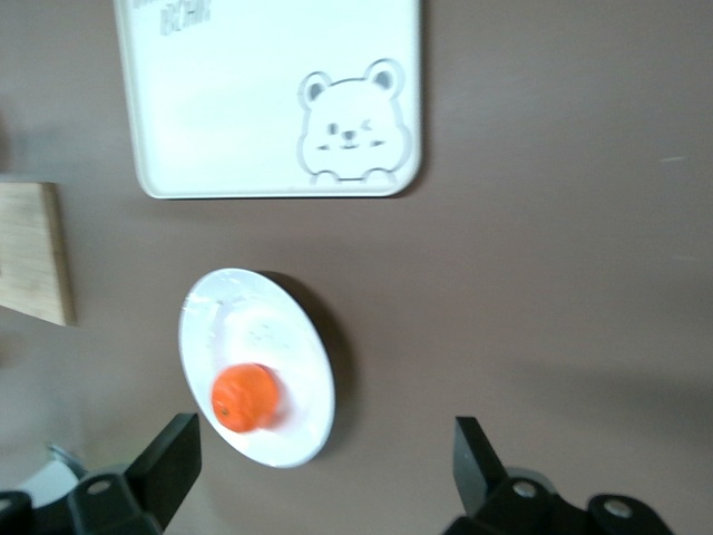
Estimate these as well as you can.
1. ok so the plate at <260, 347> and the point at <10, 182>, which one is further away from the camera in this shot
The point at <10, 182>.
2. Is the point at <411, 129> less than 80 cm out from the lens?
Yes.
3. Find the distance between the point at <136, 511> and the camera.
About 9.9 cm.
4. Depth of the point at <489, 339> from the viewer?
About 35.5 cm.
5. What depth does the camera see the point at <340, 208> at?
About 40.6 cm.
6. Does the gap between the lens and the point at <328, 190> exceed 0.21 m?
Yes.
